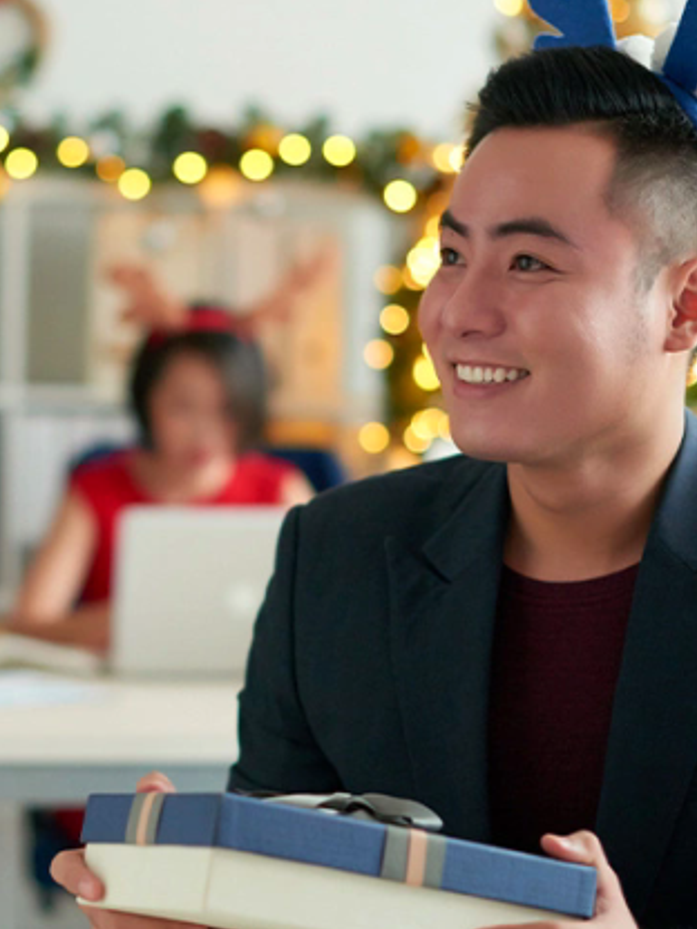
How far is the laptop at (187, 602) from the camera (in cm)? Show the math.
Endpoints: (114, 571), (273, 571)
Real size ≈ 24.0 cm
Apparent size = 273 - 114 = 159 px
Focal length ≈ 1750 px
Distance = focal length · real size / apparent size = 1750 · 24.0 / 159 = 264.2 cm
